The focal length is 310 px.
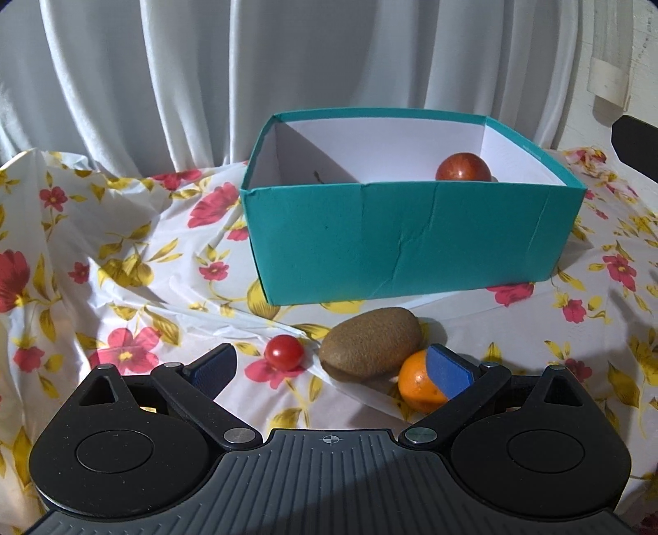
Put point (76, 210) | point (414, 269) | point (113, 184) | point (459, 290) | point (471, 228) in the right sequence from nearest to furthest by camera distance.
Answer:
point (471, 228) < point (414, 269) < point (459, 290) < point (76, 210) < point (113, 184)

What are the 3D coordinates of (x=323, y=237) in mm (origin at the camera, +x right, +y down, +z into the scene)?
(-4, -23, 209)

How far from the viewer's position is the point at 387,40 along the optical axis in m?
0.390

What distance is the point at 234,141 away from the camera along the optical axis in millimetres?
438

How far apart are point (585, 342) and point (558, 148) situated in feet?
2.019

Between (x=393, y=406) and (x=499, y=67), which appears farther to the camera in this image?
(x=499, y=67)

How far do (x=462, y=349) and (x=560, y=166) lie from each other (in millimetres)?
203

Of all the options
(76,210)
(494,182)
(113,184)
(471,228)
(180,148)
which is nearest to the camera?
(494,182)

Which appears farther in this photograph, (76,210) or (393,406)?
(76,210)

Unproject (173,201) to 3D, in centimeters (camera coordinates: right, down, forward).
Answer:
(-21.5, -9.6, 37.9)

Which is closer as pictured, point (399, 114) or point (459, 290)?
point (459, 290)

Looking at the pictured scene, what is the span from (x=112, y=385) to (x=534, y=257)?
12.10 inches

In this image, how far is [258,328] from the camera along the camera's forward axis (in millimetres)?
233

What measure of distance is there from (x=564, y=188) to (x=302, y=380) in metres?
0.253

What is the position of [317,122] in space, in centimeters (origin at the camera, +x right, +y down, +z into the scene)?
(-1.4, -18.1, 34.4)

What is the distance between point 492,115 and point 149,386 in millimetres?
677

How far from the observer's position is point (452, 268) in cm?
23.9

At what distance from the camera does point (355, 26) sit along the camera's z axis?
1.204 ft

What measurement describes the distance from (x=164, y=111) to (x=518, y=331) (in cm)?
51.4

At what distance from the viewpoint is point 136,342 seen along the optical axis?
0.228m

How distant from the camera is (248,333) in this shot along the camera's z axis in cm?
22.6

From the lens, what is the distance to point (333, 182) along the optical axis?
0.402 meters

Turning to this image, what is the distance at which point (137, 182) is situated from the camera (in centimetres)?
34.6
